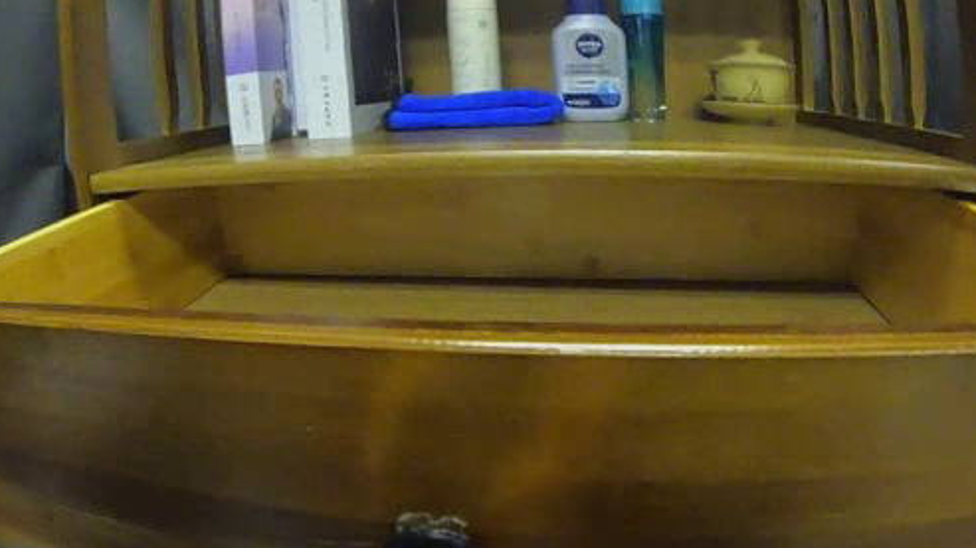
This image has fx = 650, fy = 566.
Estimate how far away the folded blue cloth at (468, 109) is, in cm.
50.8
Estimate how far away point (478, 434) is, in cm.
13.6
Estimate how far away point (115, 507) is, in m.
0.184
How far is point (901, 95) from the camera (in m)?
0.347
